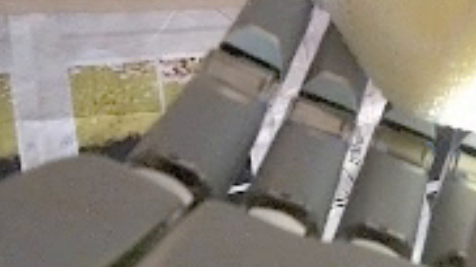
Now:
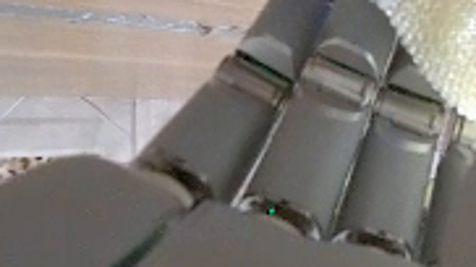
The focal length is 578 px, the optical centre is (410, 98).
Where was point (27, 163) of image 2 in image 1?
[184, 63]
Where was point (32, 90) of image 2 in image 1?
[186, 0]
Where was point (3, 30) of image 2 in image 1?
out of view
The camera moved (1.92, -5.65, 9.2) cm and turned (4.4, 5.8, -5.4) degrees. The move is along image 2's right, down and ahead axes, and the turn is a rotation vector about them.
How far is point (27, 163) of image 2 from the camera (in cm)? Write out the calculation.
Same point in image 1: (184, 63)
Lens distortion: small, but non-square pixels can throw off triangulation
Depth: about 42.5 cm
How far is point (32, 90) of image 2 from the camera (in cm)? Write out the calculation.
Same point in image 1: (186, 0)
Lens distortion: small, but non-square pixels can throw off triangulation
Depth: about 39.6 cm
